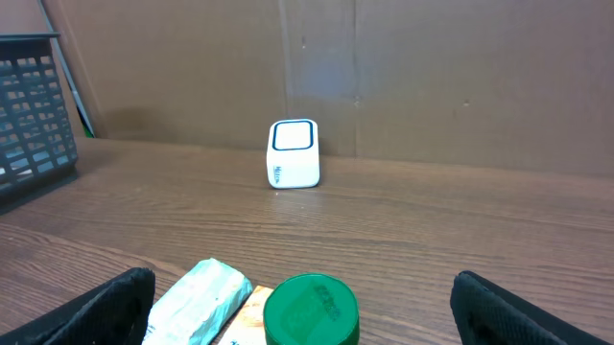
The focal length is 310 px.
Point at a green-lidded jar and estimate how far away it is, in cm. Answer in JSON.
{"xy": [312, 302], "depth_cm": 21.6}
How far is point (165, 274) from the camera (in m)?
0.37
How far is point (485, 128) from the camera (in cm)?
53.6
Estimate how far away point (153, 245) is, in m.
0.42
